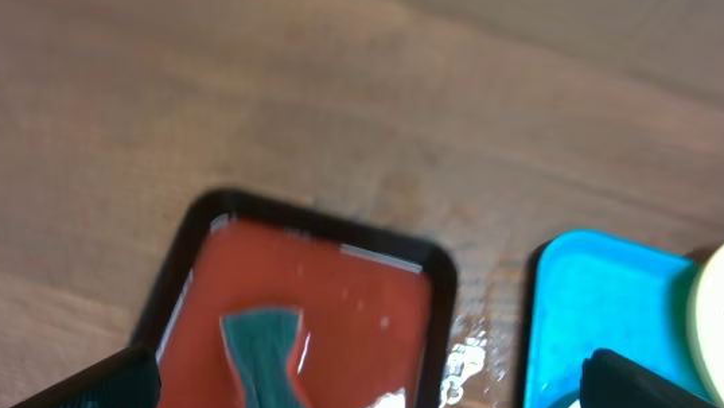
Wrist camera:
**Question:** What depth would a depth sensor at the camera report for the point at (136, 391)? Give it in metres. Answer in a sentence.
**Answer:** In camera coordinates, the point at (136, 391) has a depth of 0.086m.

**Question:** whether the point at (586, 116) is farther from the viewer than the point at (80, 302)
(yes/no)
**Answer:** yes

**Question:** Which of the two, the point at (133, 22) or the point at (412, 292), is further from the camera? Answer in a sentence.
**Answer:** Comparing the point at (412, 292) and the point at (133, 22), the more distant object is the point at (133, 22).

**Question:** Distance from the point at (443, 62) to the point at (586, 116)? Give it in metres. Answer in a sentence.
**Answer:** The segment joining the point at (586, 116) and the point at (443, 62) has a length of 0.152m.

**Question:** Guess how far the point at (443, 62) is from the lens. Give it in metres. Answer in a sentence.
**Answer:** The point at (443, 62) sits 0.437m from the camera.

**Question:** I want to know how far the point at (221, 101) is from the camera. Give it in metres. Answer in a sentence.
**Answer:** From the lens, the point at (221, 101) is about 0.380m away.

